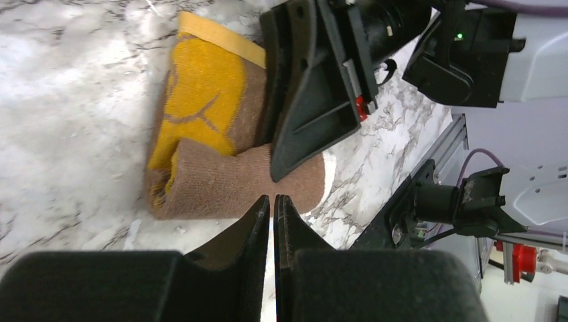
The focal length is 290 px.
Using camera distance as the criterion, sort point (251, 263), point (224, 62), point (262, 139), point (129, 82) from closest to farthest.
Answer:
point (251, 263) → point (129, 82) → point (224, 62) → point (262, 139)

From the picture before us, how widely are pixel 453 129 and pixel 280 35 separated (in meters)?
0.562

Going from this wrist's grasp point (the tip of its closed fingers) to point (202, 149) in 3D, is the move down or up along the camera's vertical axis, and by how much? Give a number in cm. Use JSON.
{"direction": "up", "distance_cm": 2.8}

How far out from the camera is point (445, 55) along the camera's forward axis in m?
0.228

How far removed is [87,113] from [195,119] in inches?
2.37

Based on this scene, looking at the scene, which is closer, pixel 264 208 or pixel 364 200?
pixel 264 208

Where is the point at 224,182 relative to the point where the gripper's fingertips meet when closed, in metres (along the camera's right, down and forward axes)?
(-0.032, -0.007, 0.035)

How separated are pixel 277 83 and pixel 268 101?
2.2cm

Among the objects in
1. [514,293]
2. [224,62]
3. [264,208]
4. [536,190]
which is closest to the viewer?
[264,208]

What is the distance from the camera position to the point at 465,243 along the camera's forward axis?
717 mm

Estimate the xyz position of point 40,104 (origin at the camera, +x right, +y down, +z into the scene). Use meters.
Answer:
(-0.128, -0.031, 0.150)

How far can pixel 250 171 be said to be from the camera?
19.6cm

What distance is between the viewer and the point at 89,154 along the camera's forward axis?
16.6 centimetres

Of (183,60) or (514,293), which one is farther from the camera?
(514,293)

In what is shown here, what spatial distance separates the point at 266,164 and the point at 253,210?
8.9 cm

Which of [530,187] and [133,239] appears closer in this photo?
[133,239]

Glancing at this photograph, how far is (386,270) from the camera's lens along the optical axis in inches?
1.28

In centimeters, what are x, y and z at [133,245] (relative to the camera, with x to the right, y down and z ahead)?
(-9.8, 5.2, 18.5)

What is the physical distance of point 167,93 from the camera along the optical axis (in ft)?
0.592

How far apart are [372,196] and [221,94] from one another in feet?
0.891

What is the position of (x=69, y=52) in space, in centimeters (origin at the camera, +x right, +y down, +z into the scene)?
(-11.9, -6.1, 15.8)

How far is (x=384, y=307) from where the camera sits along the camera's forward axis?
0.030m

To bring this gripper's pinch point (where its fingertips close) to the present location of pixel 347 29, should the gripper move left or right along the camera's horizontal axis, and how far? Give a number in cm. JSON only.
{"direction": "right", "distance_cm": 4.9}

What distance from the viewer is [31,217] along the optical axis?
149 mm

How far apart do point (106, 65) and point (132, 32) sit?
0.027 meters

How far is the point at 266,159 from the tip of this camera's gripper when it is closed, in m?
0.061

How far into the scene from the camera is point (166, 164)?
0.601 feet
